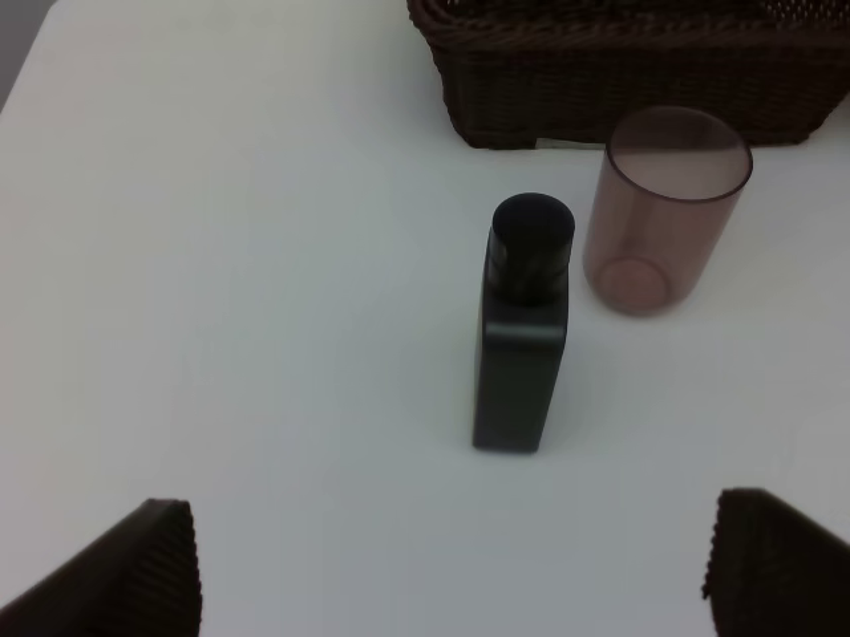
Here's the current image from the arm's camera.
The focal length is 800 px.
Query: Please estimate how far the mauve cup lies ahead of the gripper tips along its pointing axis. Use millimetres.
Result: I'd say 295 mm.
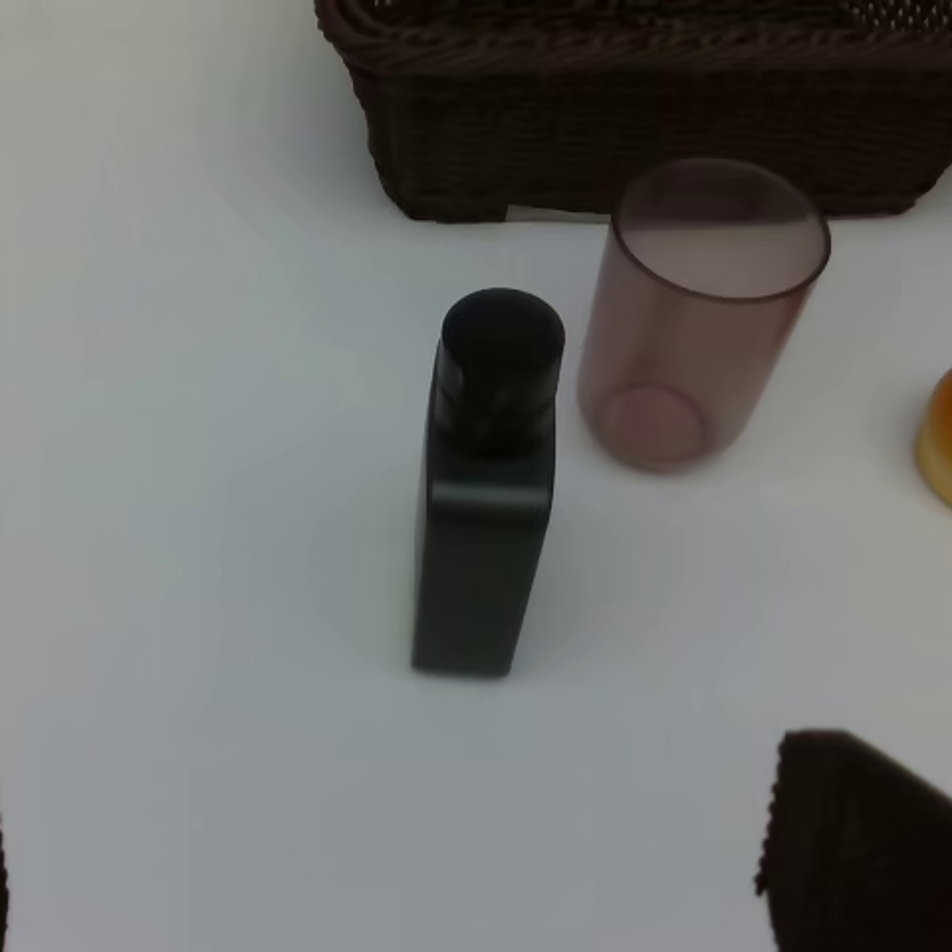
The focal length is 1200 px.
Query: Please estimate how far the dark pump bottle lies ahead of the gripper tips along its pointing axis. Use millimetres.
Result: I'd say 180 mm.
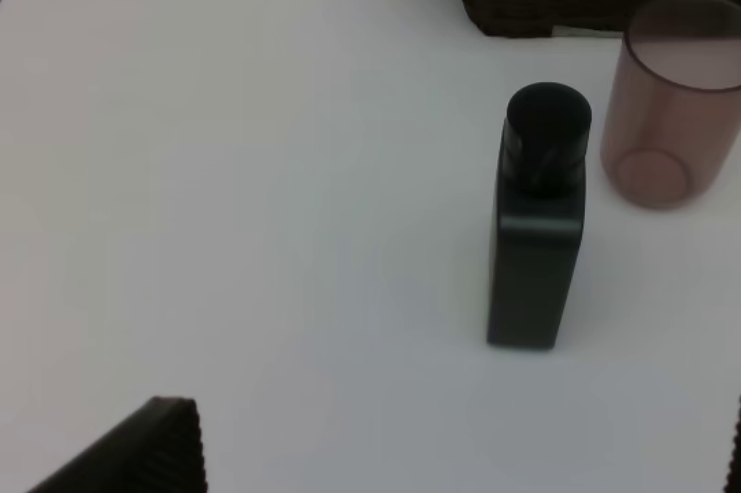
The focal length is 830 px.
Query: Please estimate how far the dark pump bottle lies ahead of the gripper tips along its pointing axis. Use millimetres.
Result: I'd say 186 mm.
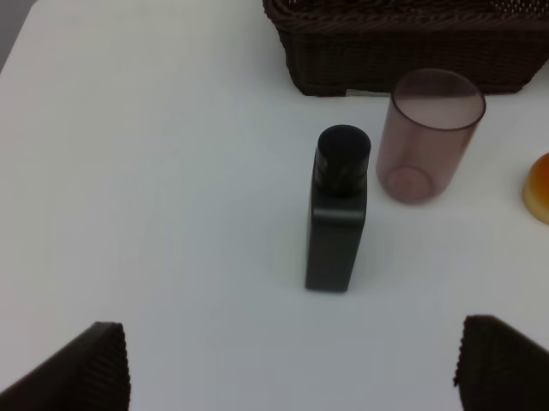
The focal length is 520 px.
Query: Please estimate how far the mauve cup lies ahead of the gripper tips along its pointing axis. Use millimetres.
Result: I'd say 295 mm.
